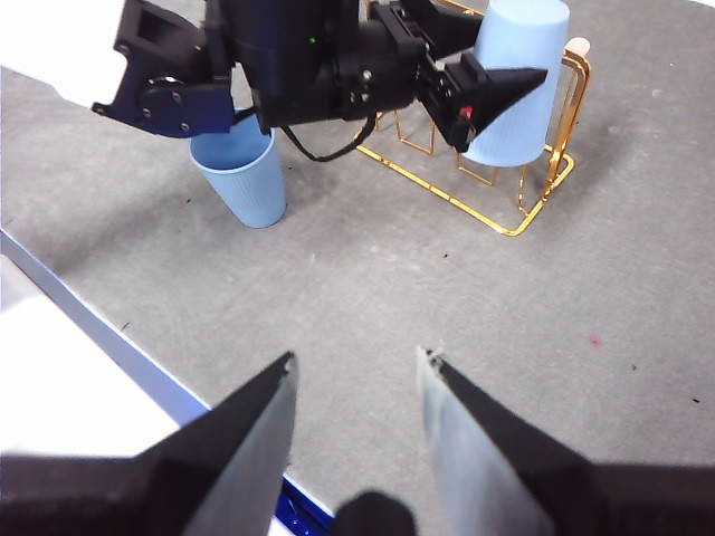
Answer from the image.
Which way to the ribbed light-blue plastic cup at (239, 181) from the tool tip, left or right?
Left.
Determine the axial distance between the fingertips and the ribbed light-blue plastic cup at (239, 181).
About 13.7 inches.
